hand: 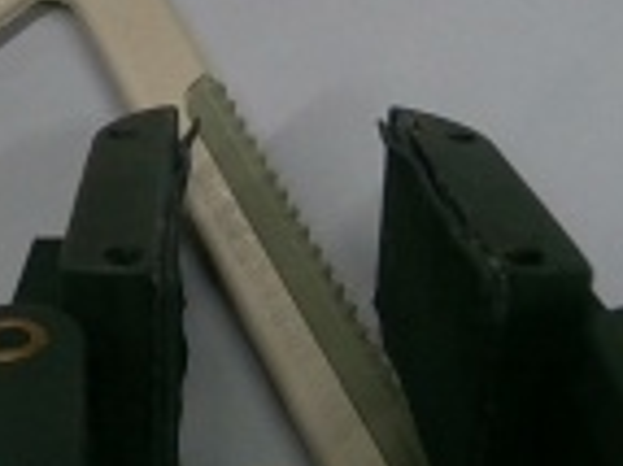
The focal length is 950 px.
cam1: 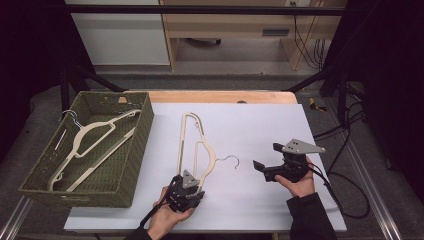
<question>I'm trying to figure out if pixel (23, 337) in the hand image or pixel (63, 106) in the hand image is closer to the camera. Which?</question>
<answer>pixel (23, 337) in the hand image</answer>
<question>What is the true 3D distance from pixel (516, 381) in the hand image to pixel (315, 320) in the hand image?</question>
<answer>about 2.9 cm</answer>
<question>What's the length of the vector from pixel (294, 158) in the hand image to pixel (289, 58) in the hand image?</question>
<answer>about 1.4 cm</answer>
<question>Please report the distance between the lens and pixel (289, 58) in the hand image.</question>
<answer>about 11.9 cm</answer>
